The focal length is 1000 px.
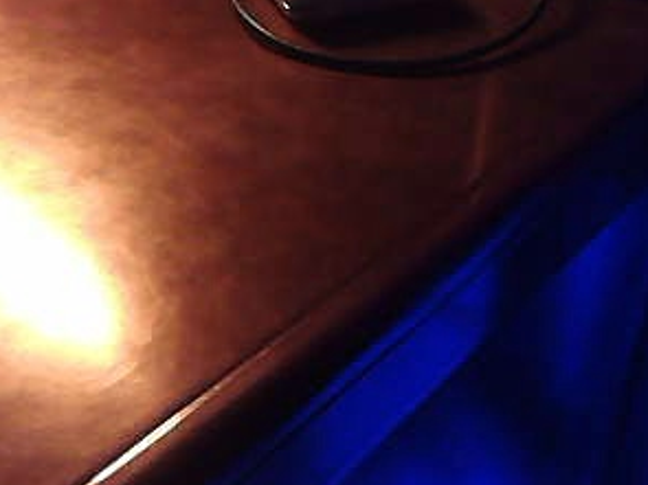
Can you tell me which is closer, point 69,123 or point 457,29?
point 69,123

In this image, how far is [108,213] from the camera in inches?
13.11

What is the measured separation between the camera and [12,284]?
0.995ft

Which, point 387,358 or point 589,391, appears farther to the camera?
point 589,391

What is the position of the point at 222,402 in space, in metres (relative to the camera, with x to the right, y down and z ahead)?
(-0.027, 0.043, 0.268)

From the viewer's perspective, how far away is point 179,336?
0.286 m

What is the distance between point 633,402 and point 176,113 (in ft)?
2.203

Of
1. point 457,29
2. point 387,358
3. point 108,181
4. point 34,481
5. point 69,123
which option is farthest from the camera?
point 457,29

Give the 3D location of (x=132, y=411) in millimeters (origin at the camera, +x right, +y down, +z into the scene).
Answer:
(-50, 44, 264)

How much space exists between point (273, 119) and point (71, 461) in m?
0.177

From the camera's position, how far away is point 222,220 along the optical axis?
332 millimetres

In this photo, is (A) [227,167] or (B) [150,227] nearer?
(B) [150,227]

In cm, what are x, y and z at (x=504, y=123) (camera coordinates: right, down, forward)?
(7.0, -4.6, 38.9)

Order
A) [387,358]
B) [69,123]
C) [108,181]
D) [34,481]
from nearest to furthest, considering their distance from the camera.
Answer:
[34,481]
[387,358]
[108,181]
[69,123]

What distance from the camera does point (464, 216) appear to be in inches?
13.40

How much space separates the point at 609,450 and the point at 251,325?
2.461 feet

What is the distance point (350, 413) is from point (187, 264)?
0.223 ft

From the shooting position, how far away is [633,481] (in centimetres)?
102.3

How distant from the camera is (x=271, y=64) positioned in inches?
16.67

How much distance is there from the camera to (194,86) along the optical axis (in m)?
0.407

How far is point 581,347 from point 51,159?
558 millimetres

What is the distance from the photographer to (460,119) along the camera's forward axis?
39.1 cm

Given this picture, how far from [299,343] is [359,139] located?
114mm
